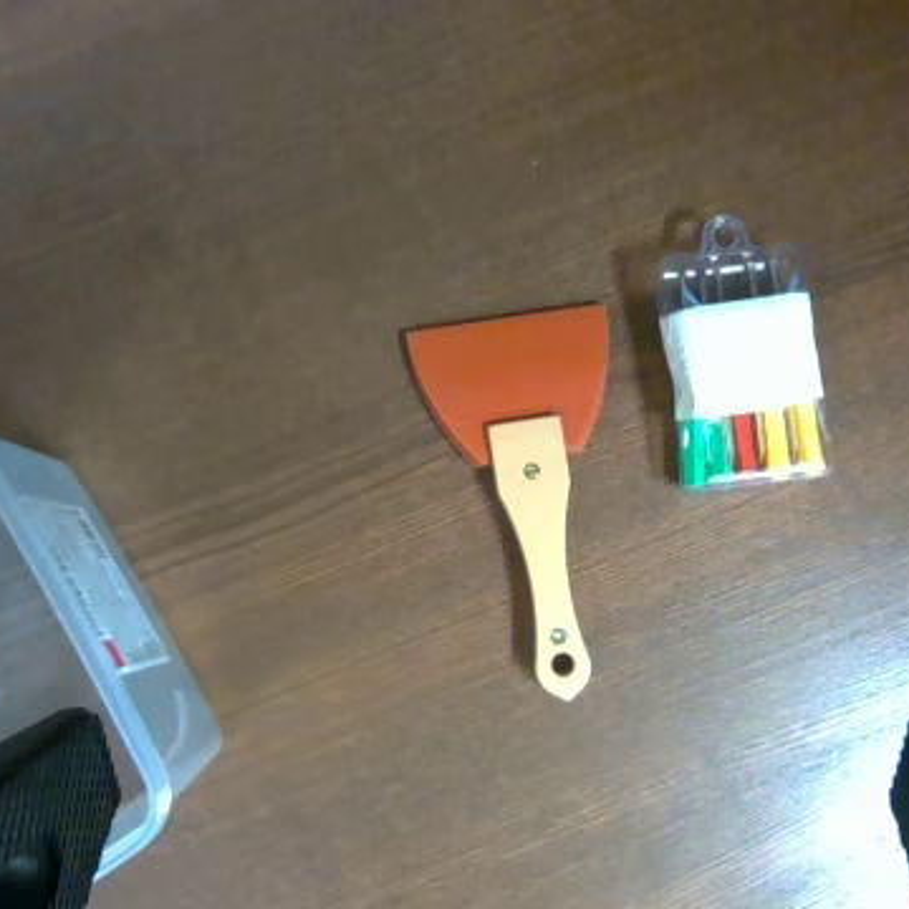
Looking at the gripper, you'd find the label off to the right in this shot.
As seen in the photo, from the wooden handle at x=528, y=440 the gripper is off to the left.
Horizontally in the image, the orange blade is, relative to the label, to the left.
